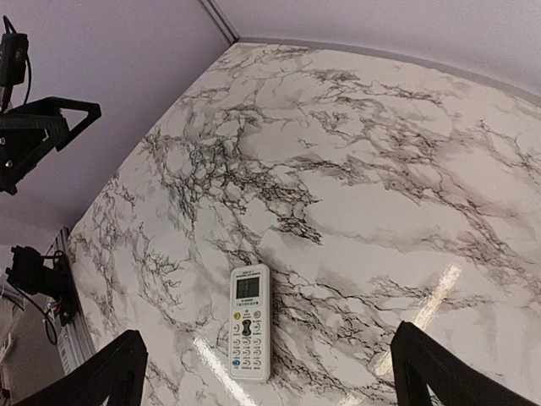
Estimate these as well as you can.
Check the distance from my fingertips to the remote control seen at (250, 281). Answer in a sentence.
Answer:
The fingertips are 9.0 inches from the remote control seen at (250, 281).
